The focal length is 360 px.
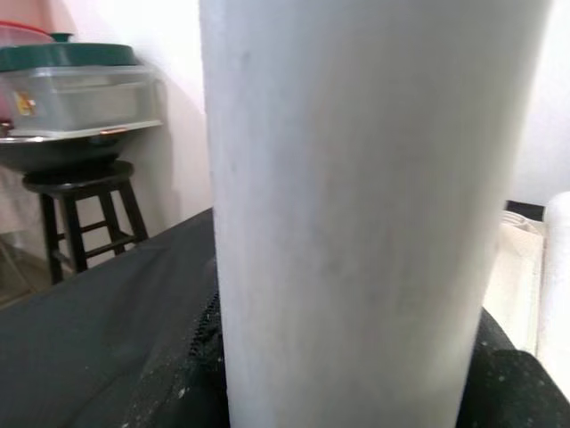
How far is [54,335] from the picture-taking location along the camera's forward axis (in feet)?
1.106

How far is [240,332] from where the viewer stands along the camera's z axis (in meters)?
0.060

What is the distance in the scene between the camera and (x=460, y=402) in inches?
2.53

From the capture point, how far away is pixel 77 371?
297 millimetres

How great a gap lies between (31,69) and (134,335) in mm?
770

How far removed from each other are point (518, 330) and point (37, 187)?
1032mm

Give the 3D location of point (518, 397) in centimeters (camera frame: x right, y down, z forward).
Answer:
(3.8, 3.1, 5.9)

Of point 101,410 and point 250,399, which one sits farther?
point 101,410

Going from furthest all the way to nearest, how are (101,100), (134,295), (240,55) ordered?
(101,100) > (134,295) > (240,55)

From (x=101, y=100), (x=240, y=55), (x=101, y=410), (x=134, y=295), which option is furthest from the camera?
(x=101, y=100)

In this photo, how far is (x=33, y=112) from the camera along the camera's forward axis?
0.854 m

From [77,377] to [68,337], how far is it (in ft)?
0.185

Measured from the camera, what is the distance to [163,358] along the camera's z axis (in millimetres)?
62

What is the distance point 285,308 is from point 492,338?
0.040 metres

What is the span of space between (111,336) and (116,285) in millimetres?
85

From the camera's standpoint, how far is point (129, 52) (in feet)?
2.954

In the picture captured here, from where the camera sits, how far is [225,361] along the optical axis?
0.063 meters

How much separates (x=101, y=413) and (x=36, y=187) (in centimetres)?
84.1

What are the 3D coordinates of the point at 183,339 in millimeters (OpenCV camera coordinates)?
(-18, 23, 64)

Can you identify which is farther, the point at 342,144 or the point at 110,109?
the point at 110,109

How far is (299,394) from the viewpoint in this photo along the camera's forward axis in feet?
0.192

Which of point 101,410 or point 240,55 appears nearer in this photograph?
point 240,55

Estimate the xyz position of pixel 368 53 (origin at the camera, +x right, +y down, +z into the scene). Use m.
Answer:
(0.010, -0.019, 0.044)
